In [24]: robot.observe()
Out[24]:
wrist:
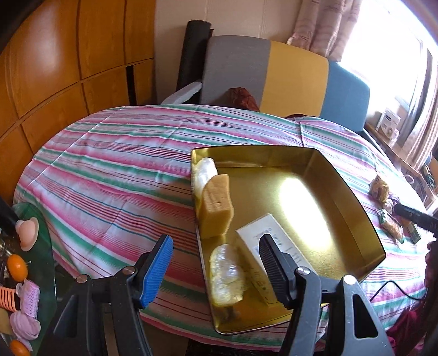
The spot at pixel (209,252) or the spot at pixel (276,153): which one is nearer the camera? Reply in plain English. Should be the spot at pixel (209,252).
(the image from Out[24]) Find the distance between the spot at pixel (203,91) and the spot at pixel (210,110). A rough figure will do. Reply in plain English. It's about 22 in.
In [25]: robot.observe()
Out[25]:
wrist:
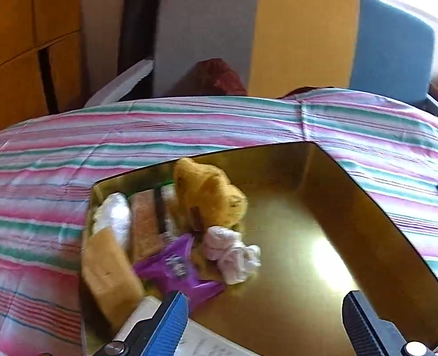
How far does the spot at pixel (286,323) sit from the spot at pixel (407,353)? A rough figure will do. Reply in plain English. Approximately 6 in.
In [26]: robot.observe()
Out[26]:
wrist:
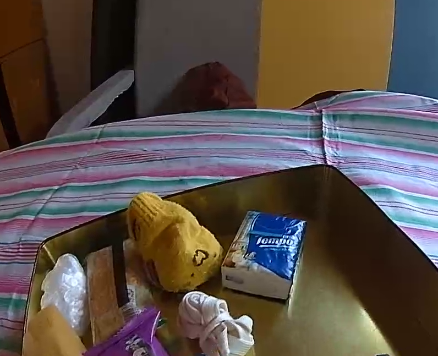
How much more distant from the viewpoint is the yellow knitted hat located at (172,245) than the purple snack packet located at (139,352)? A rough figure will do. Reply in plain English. Looks like 2 in.
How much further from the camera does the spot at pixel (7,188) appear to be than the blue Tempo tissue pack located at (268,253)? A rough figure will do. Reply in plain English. The spot at pixel (7,188) is farther by 9 in.
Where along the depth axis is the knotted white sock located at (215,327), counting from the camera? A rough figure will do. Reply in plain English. Somewhere near 8 in.
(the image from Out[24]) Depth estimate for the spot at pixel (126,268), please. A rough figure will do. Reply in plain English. Somewhere near 3 in.
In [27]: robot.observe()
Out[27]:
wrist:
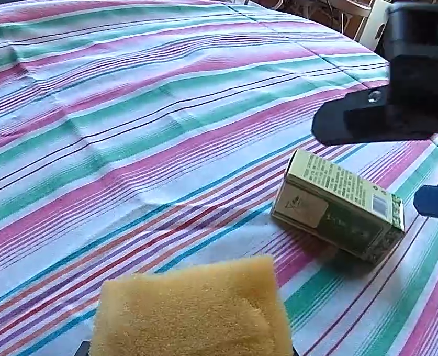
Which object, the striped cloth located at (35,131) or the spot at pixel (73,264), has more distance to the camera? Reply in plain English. The striped cloth located at (35,131) is the farther one.
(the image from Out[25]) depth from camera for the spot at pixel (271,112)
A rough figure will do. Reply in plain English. 20 in or so.
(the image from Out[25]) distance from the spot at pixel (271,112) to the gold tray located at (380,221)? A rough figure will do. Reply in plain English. I get 13 in.
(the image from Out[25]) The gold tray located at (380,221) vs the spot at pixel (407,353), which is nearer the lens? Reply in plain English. That's the spot at pixel (407,353).
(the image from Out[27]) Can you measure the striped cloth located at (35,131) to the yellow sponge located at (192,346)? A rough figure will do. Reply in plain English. Straight line: 7 in.
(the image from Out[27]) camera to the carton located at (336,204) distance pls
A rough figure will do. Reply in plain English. I'd estimate 6 in.
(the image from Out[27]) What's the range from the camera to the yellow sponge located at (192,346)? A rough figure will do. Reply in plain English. Its depth is about 3 in.
